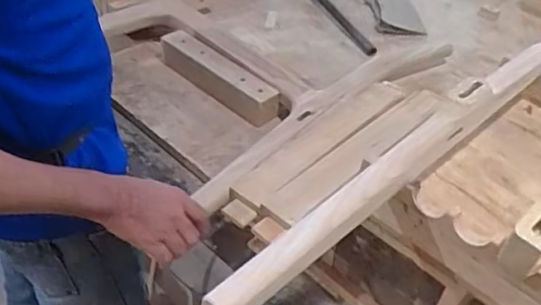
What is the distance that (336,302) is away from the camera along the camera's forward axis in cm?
77.1

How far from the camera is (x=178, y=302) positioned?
1399 millimetres

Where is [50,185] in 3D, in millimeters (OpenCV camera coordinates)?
(-243, 37, 619)

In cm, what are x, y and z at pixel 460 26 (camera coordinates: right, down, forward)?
(44.7, -29.8, 133.7)

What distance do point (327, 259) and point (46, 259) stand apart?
396mm

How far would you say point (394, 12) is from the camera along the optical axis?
1.339 metres

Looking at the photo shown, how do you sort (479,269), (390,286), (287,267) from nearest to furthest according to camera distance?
1. (287,267)
2. (479,269)
3. (390,286)

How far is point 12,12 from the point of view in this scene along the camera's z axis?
1.936ft

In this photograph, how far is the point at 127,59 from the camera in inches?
42.16

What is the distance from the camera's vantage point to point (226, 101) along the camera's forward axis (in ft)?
3.247

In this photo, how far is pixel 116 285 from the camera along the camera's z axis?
2.935 feet

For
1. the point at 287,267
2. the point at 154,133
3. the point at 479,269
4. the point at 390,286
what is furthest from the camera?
the point at 154,133

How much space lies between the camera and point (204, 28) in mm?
1065

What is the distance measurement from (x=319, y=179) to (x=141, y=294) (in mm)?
407

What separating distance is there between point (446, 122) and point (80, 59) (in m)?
0.448

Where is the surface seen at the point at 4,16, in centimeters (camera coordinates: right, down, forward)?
(-27.7, -14.1, 58.2)

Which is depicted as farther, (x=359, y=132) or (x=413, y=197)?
(x=359, y=132)

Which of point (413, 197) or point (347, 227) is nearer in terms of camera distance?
point (347, 227)

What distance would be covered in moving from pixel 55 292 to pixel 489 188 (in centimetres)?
64.6

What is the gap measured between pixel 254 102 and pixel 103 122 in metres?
0.269

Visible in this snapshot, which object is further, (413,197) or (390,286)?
(390,286)

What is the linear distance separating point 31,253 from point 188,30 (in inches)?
18.52

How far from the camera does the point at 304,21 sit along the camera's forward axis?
1.221m
